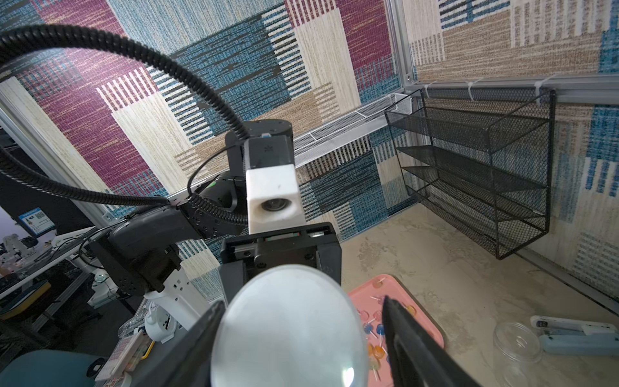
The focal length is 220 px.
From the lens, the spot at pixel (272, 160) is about 14.4 cm away.
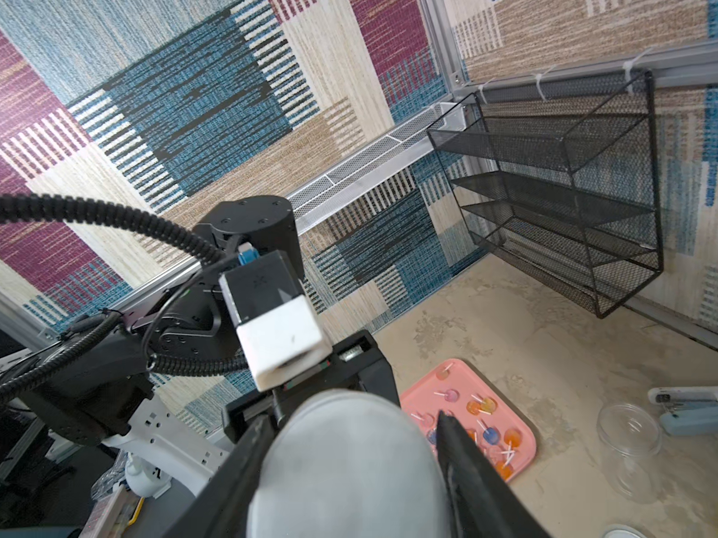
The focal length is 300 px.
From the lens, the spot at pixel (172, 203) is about 61.6 cm away.
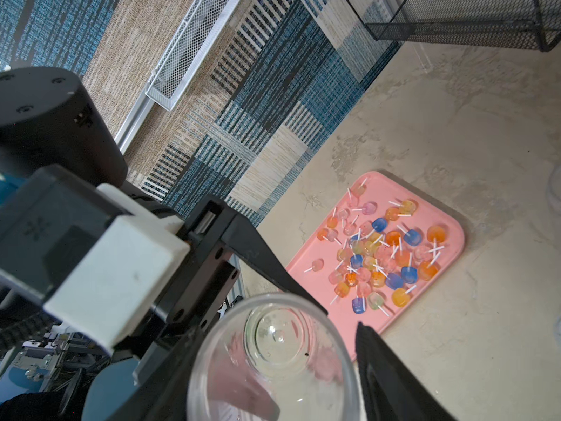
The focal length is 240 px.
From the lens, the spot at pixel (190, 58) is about 45.9 cm away.
